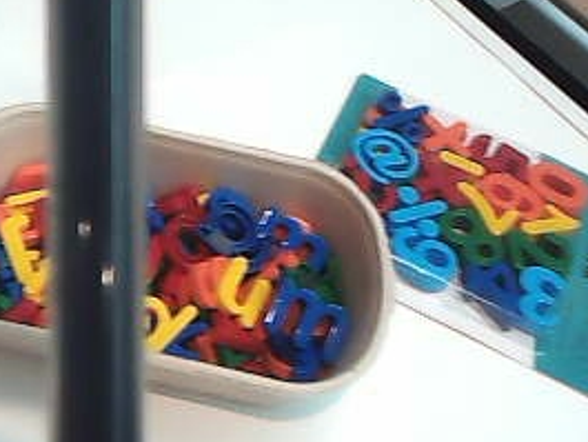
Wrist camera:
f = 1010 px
[request] Out of pixel x=231, y=52 and pixel x=249, y=198, which one is the farther away?
[reply] pixel x=231, y=52
[request] Answer this for the image: pixel x=23, y=178 closer to the camera than pixel x=471, y=47? Return a boolean.
[reply] true
[request] Does the gap between the lens and pixel x=156, y=161 exceed 30 inches? Return a boolean.
[reply] false
[request] Is it pixel x=174, y=309 or pixel x=480, y=87 that's farther from the camera?
[reply] pixel x=480, y=87
